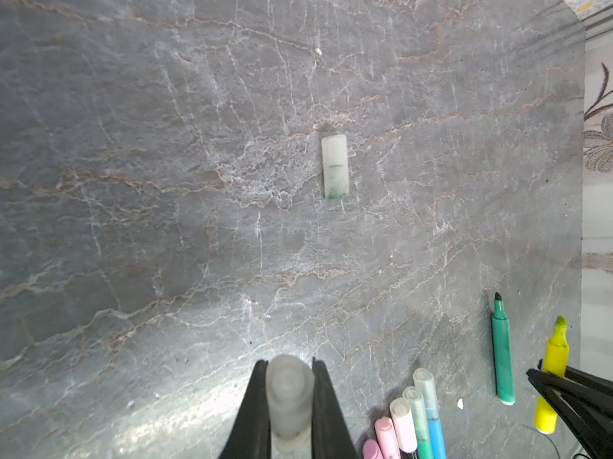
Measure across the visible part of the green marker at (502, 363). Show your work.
Actual span ≈ 12.1 cm
Edge pixels: (497, 293), (506, 404)
Span in the image = √((506 − 497)² + (404 − 293)²) = 111 px
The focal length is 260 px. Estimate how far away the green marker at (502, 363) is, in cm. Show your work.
Depth = focal length × actual span / span in the image = 260 × 12.1 / 111 = 28.3 cm
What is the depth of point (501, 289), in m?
0.30
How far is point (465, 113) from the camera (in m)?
0.25
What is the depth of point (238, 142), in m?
0.14
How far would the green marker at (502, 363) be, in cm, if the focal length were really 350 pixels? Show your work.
Depth = focal length × actual span / span in the image = 350 × 12.1 / 111 = 38.2 cm
